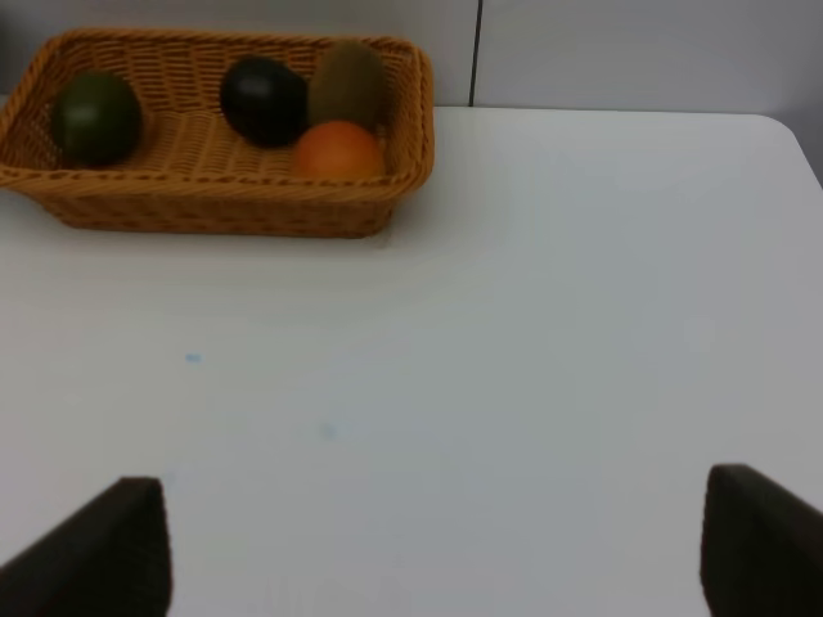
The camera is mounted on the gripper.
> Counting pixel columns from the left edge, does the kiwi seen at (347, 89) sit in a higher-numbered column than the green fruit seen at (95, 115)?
yes
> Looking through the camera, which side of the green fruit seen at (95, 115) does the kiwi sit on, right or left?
right
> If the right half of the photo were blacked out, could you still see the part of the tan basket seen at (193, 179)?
yes
